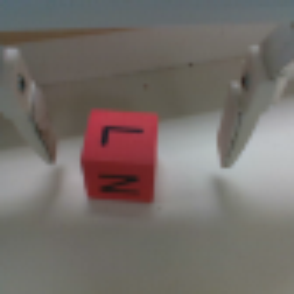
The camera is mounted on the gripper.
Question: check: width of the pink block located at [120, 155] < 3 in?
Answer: Yes.

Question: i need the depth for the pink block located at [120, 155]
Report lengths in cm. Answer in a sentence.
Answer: Relative to the camera, the pink block located at [120, 155] sits at a depth of 17 cm.

